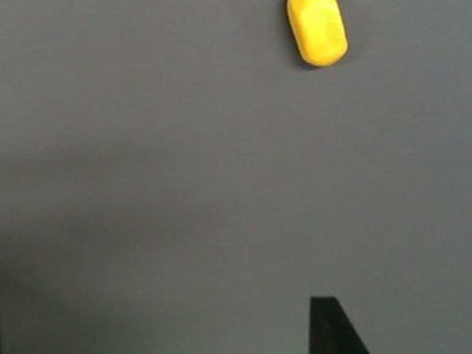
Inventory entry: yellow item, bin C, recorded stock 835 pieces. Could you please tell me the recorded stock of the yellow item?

The recorded stock of the yellow item is 835 pieces.

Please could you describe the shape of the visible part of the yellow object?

Oblong with rounded corners

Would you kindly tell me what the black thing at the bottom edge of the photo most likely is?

Most likely a gripper finger

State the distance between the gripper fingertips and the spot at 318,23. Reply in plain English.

It measures 386 millimetres.

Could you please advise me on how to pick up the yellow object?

Move the camera so the whole object is in view, then grip it gently by its sides.

